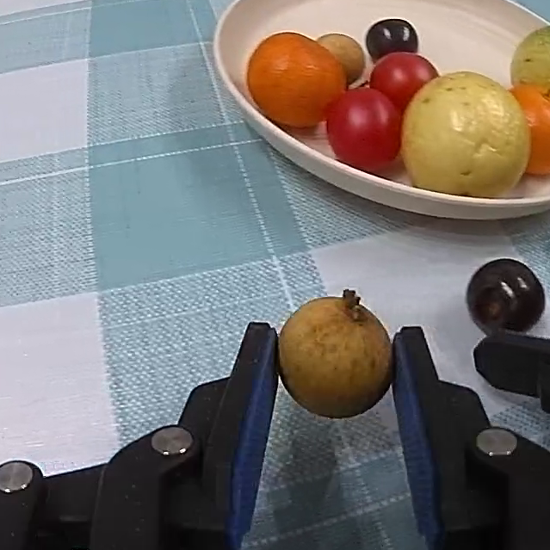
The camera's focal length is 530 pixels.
The horizontal direction the small brown round fruit located at (331, 345) must move in the image to reach the yellow fruit located at (466, 131) is right.
Pushing the small brown round fruit located at (331, 345) to the yellow fruit located at (466, 131) moves it, in depth from the camera, farther
For the yellow fruit located at (466, 131) versus the small brown round fruit located at (331, 345) in the camera frame, the vertical direction is up.
